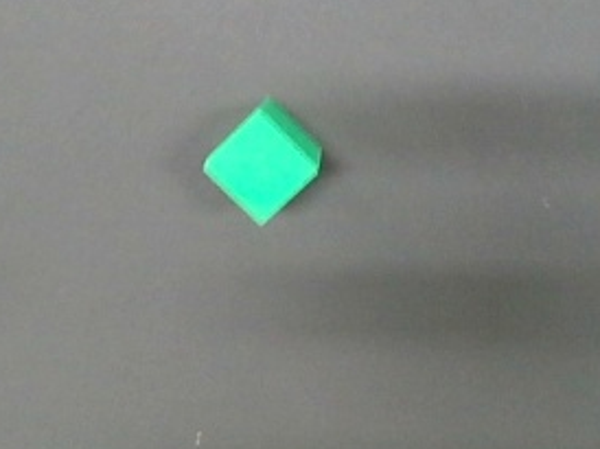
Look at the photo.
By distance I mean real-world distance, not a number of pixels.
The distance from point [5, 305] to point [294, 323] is 142 millimetres.
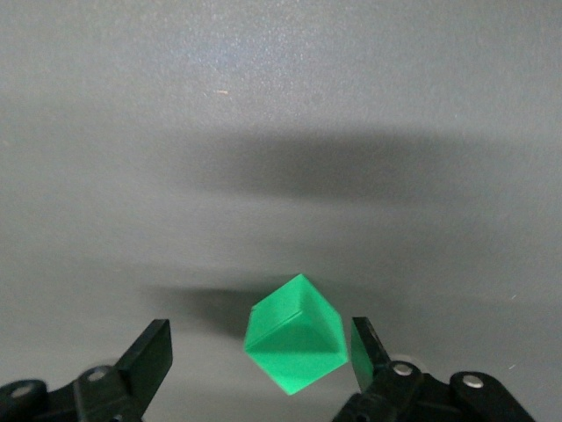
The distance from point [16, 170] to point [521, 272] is 256 millimetres.
